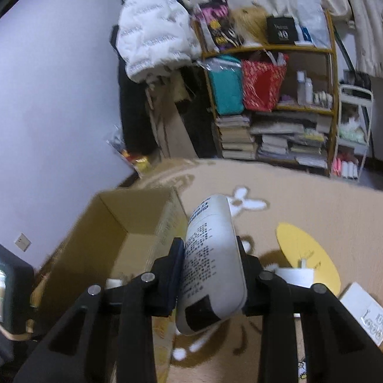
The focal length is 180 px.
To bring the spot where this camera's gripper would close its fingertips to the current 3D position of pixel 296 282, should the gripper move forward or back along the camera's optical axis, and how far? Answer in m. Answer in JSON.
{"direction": "forward", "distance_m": 0.032}

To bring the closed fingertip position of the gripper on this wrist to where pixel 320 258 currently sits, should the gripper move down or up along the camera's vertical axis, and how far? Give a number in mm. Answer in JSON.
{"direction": "down", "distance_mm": 53}

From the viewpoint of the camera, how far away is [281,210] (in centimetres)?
28.5

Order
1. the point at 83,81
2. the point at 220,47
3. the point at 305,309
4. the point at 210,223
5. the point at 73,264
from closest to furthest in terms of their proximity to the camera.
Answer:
1. the point at 305,309
2. the point at 210,223
3. the point at 73,264
4. the point at 220,47
5. the point at 83,81

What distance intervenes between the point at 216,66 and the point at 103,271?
3.023 ft

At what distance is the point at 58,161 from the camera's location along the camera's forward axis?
83.0 cm

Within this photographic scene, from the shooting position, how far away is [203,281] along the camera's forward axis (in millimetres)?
75

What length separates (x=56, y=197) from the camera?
0.85m

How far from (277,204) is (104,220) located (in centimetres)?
29.8

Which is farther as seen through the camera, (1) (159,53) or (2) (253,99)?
(2) (253,99)

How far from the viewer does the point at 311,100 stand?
2.355 ft

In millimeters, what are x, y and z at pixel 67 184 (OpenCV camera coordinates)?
(-749, -45, 905)

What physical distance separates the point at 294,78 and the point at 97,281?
1.17 meters

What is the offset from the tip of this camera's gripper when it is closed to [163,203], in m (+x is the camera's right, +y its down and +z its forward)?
(-0.049, -0.024, 0.114)

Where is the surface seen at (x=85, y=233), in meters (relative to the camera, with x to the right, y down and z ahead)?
(-0.157, 0.059, 0.228)

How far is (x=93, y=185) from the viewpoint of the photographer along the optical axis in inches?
41.61

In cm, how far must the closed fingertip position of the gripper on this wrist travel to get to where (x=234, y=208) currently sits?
20.3

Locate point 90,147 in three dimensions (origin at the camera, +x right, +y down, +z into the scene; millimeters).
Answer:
(-633, -272, 977)

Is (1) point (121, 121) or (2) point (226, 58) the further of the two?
(1) point (121, 121)

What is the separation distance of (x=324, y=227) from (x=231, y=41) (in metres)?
0.94

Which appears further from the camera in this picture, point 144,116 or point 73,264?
point 144,116

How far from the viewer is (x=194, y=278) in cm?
8.1

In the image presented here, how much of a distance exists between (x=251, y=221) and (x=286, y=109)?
78.7 centimetres

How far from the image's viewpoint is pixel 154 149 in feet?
3.46

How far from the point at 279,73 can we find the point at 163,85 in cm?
59.6

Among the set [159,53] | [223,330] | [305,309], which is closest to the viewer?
[305,309]

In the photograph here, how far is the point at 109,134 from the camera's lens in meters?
1.02
